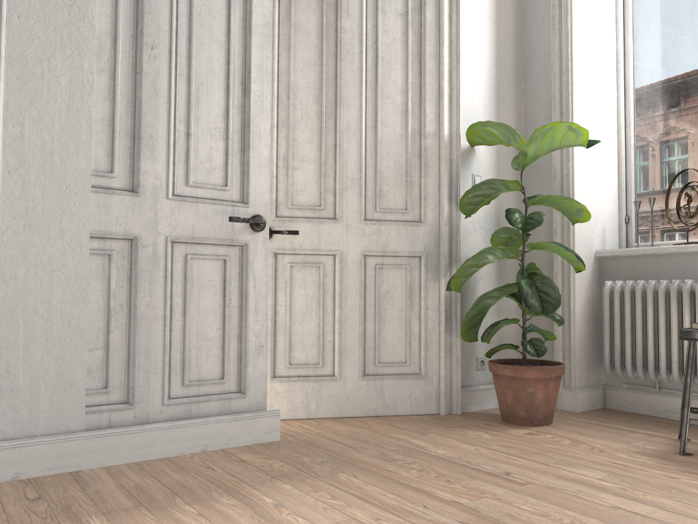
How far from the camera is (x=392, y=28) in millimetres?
3438

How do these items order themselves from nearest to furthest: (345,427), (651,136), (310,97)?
(345,427) → (310,97) → (651,136)

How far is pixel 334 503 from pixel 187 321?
1.05 meters

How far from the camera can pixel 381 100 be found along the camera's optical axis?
3.40m

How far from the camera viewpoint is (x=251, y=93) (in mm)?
2772

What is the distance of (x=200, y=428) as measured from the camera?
2532mm

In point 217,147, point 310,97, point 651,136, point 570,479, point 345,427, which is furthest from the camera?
point 651,136

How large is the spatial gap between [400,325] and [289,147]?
1.15 meters

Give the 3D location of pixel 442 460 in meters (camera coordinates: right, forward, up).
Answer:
(0.38, 2.43, -0.78)

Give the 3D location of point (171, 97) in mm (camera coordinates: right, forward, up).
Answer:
(-749, 2551, 717)

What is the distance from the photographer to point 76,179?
2.31 m

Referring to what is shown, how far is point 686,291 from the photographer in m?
3.09

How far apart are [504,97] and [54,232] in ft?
8.94

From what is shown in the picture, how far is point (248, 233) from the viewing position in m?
2.74

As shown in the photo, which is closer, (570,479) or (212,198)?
(570,479)

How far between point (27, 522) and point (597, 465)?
200 cm

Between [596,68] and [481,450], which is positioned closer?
[481,450]

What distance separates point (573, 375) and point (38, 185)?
114 inches

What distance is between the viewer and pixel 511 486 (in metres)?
2.11

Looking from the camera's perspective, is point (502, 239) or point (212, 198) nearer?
point (212, 198)

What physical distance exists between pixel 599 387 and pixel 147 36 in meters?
3.06

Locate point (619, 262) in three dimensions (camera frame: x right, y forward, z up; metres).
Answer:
(1.61, 3.58, 0.03)

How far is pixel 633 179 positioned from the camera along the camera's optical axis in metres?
3.77
